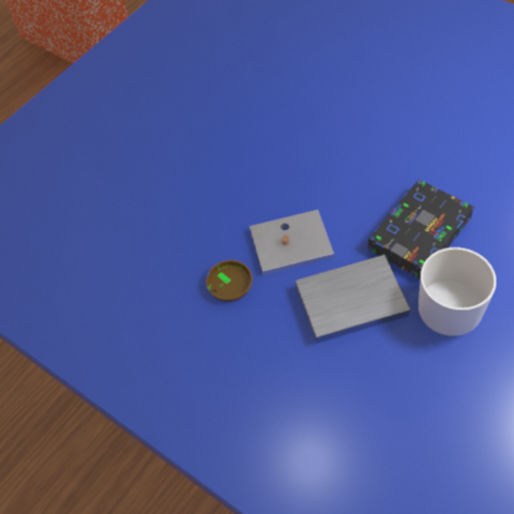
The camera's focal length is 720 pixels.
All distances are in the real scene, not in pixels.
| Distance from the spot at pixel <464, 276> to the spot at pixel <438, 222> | 8.2 cm |
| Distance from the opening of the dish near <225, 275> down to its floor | 0.9 cm |
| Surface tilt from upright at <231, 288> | 90 degrees |
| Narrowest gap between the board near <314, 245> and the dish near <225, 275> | 1.4 cm |
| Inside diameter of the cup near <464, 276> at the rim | 7.9 cm |
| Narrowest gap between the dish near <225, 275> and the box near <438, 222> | 15.3 cm |
